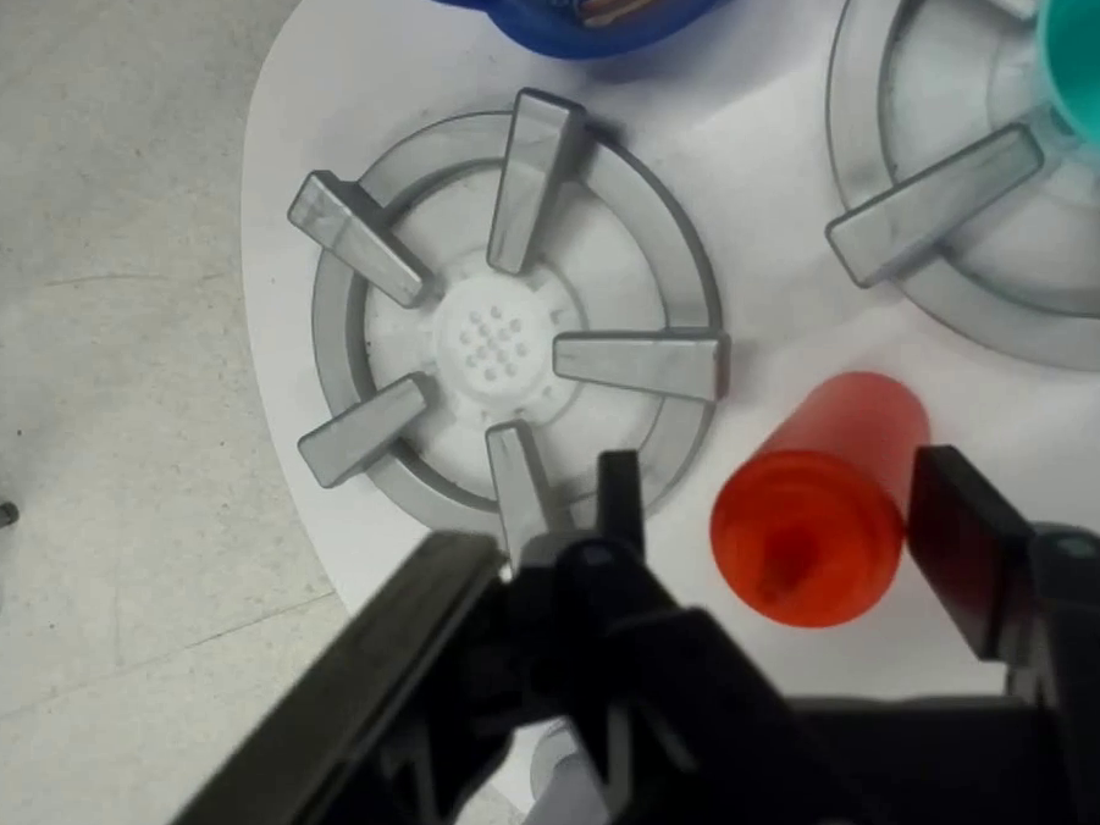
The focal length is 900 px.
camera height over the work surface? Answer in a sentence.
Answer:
The camera is 24.7 centimeters above the work surface.
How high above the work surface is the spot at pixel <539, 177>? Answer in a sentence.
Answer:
Measured up from the work surface, the spot at pixel <539, 177> is at 2.2 centimeters.
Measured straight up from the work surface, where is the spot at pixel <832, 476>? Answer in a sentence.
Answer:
Measured up from the work surface, the spot at pixel <832, 476> is at 9.4 centimeters.
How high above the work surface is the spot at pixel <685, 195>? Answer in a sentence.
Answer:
The spot at pixel <685, 195> is 0.0 centimeters above the work surface.
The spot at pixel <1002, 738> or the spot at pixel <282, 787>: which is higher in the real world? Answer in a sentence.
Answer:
Of the spot at pixel <1002, 738> and the spot at pixel <282, 787>, the spot at pixel <282, 787> is higher.
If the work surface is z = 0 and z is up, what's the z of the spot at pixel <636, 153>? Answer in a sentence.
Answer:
Measured up from the work surface, the spot at pixel <636, 153> is at 0.0 centimeters.
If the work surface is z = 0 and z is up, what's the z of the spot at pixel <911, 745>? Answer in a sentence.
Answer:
Measured up from the work surface, the spot at pixel <911, 745> is at 16.5 centimeters.
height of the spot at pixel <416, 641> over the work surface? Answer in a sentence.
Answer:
Relative to the work surface, the height of the spot at pixel <416, 641> is 16.7 centimeters.
